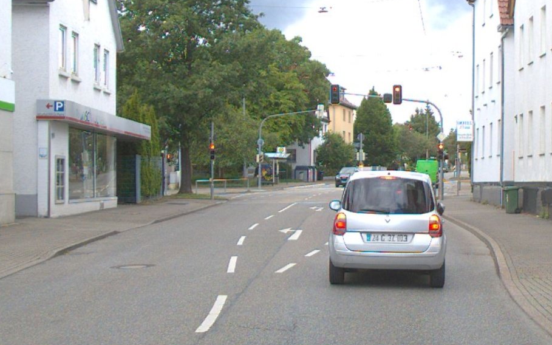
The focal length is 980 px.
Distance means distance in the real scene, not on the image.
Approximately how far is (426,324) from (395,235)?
2887 millimetres

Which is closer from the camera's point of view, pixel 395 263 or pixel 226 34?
pixel 395 263

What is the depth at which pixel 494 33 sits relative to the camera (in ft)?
139

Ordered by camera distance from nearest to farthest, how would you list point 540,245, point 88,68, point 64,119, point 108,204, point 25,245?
point 540,245, point 25,245, point 64,119, point 88,68, point 108,204

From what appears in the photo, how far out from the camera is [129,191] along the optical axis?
4591cm

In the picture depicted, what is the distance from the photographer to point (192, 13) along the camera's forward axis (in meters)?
56.4

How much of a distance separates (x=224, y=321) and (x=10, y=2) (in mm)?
20155

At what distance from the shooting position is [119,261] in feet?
61.2

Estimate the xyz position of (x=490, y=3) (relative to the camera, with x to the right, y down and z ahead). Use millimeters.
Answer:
(9623, -7214, 43297)

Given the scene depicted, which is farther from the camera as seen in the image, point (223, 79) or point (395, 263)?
point (223, 79)

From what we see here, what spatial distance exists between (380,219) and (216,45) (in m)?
46.4

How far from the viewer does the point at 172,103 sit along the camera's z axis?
5463 cm

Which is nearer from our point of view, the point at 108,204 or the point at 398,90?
the point at 108,204

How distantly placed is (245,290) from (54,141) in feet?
66.7

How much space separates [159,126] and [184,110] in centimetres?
390

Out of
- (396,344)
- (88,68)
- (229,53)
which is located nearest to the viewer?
(396,344)

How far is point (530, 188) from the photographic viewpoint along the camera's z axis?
1343 inches

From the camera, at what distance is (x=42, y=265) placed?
718 inches

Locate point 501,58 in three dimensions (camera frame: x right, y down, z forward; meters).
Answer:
(9.56, -4.62, 41.02)

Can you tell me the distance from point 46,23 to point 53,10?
53 centimetres

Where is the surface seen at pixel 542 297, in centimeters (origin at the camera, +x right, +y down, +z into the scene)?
(343, 154, 1236)

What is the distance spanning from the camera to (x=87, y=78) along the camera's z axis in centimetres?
3651

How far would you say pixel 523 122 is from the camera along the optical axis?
3510cm
